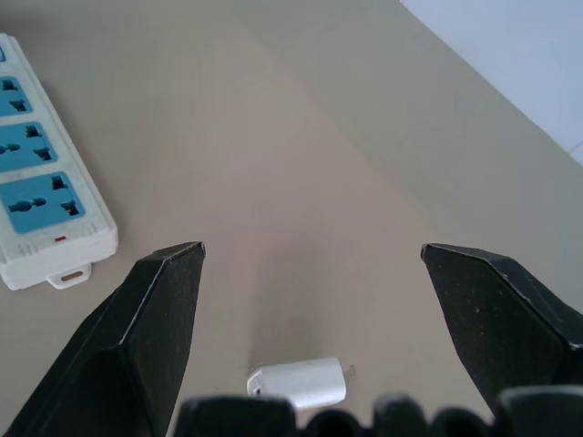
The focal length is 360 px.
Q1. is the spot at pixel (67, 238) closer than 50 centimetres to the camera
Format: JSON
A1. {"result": true}

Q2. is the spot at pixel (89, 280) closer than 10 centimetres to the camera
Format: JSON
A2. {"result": false}

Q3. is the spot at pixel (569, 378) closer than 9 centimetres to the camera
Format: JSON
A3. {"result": true}

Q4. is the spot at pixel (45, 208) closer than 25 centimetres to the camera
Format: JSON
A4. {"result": true}

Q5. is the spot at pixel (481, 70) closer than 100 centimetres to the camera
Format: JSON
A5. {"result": true}

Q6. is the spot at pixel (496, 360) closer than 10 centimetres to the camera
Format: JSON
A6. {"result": true}

